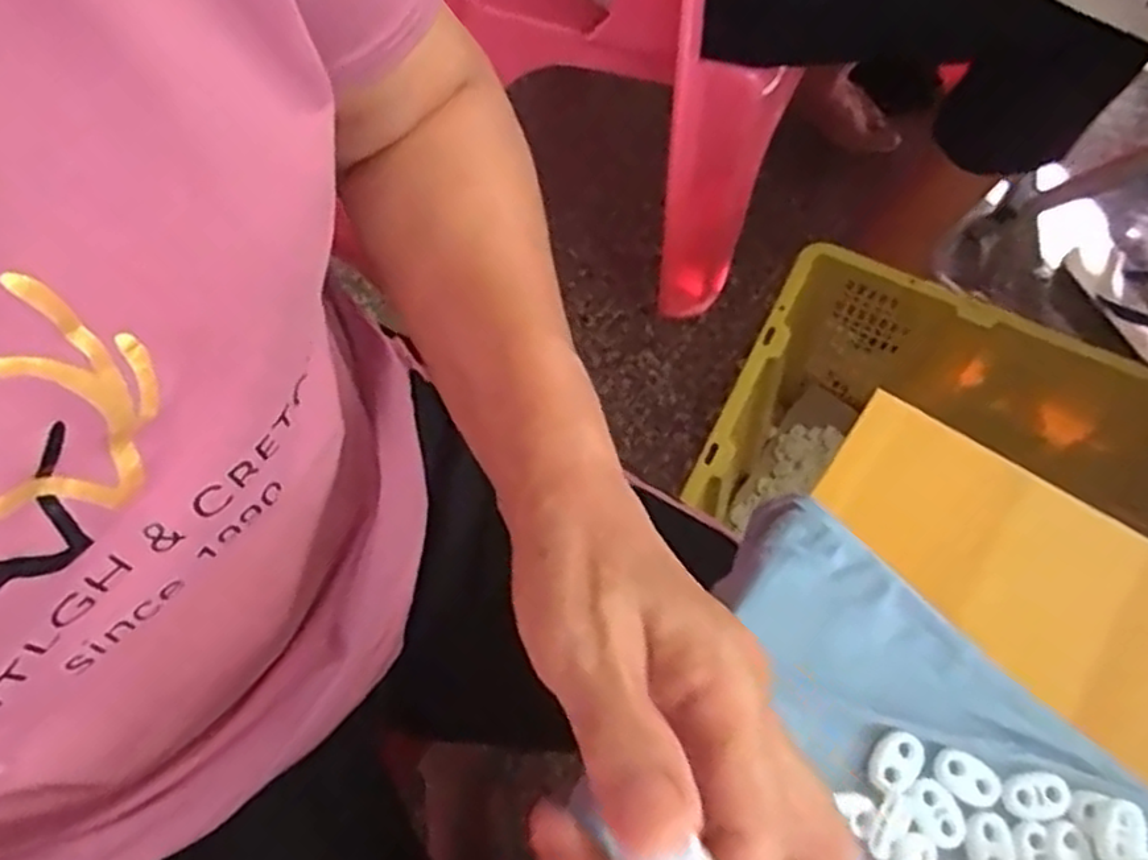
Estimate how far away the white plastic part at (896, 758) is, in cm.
29.9
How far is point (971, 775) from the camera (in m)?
0.296
